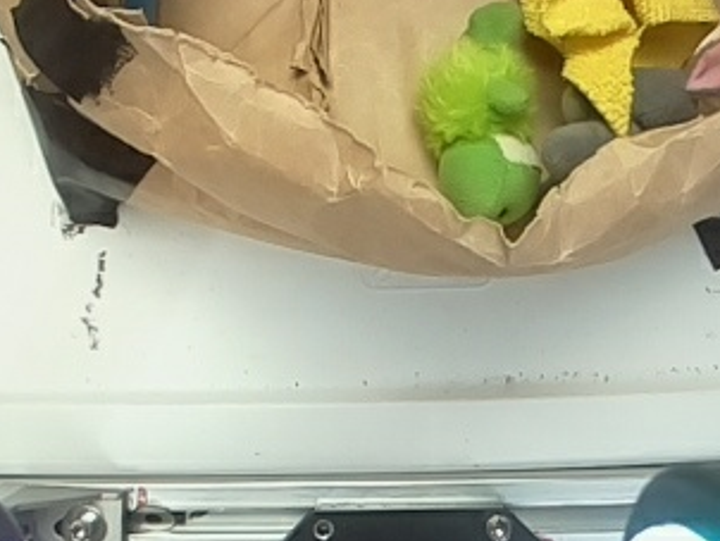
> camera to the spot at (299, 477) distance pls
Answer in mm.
The camera is 283mm from the spot at (299, 477).
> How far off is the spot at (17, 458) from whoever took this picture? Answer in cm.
I'd say 27.8cm.
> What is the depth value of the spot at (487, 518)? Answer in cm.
About 27.3cm.
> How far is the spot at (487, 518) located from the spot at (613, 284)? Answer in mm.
They're about 95mm apart.
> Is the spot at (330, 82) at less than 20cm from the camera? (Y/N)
N.
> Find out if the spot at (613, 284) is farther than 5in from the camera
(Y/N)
Y.
